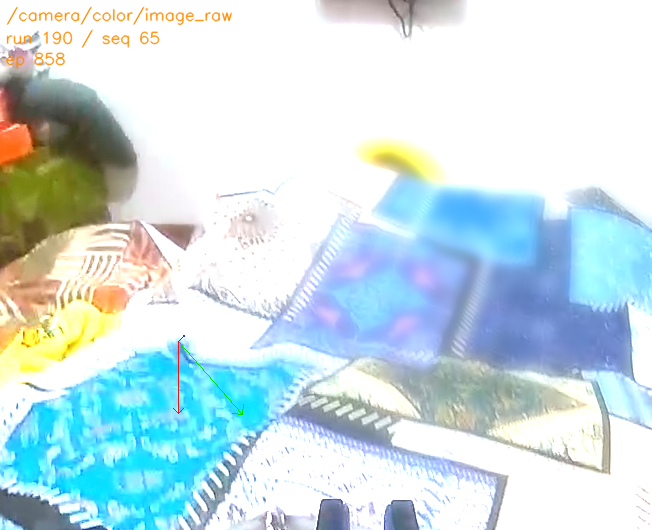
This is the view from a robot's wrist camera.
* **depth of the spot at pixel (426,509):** 0.318 m
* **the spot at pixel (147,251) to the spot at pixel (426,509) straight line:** 0.971 m
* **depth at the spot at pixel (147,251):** 1.157 m
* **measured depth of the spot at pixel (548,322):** 0.642 m
